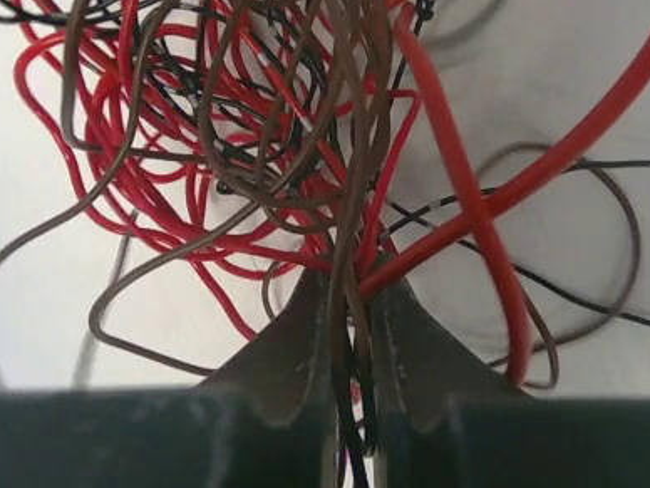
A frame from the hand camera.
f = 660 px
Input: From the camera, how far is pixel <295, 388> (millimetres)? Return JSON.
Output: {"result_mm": 78}
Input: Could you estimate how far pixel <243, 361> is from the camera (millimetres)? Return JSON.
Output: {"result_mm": 90}
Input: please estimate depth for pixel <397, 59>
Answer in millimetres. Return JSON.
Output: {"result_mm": 153}
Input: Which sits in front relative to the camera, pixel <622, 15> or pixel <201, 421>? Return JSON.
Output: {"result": "pixel <201, 421>"}
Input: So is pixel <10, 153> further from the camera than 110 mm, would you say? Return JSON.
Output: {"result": true}
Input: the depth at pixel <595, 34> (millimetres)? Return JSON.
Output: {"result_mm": 137}
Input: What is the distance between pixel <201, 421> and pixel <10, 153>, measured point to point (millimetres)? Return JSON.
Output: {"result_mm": 267}
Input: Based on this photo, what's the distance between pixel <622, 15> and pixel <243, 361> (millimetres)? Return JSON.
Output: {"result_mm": 107}
